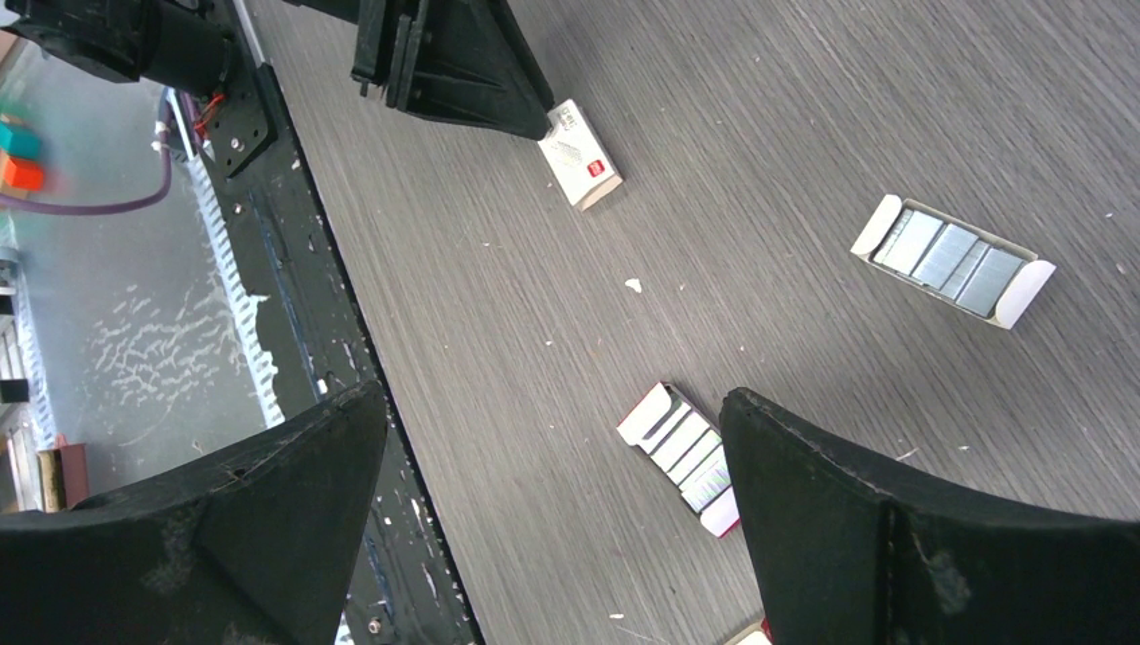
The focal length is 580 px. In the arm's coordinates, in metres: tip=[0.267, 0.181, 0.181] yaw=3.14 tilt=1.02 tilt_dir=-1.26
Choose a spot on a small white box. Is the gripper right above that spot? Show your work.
Small white box: at (580, 161)
Where the gripper would land: (702, 386)
Gap right in the image: about -0.062 m
Gap up in the image: about 0.125 m
Image right, in the arm's axes = (cos(yaw), sin(yaw)) = (cos(3.14), sin(3.14)) = (-1.000, 0.002)
Image up, in the arm's axes = (-sin(yaw), cos(yaw)) = (-0.002, -1.000)
Move = gap right * image right + gap up * image up = -0.062 * (-1.000, 0.002) + 0.125 * (-0.002, -1.000) = (0.062, -0.125) m
Goal = tip + move = (0.267, 0.181) + (0.062, -0.125) = (0.329, 0.056) m
Length of the move = sqrt(0.062^2 + (-0.125)^2) = 0.140 m
Lined up (within 0.02 m)? 0.140 >= 0.02, so no
